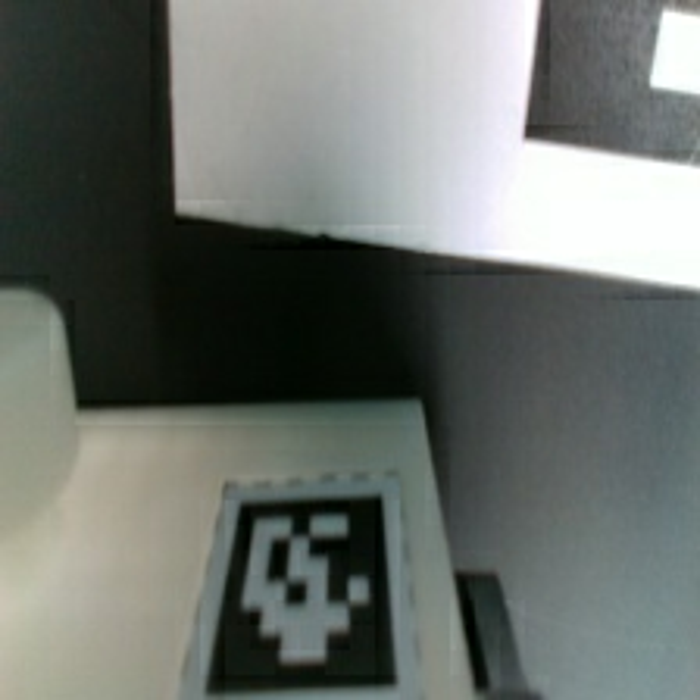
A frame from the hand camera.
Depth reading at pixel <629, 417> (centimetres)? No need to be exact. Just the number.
9

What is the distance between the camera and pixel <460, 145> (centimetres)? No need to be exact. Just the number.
8

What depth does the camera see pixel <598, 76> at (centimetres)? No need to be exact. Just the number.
8

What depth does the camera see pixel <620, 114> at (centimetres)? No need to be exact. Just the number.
8

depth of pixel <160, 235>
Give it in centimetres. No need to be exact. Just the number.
8

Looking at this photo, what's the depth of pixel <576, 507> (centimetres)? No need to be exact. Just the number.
9

